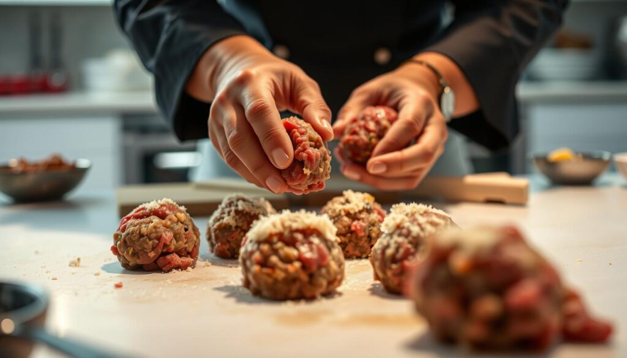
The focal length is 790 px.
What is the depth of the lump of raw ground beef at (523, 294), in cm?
31.0
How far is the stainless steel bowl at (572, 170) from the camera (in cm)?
78.1
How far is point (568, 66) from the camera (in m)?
1.575
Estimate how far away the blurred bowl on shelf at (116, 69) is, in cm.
150.5
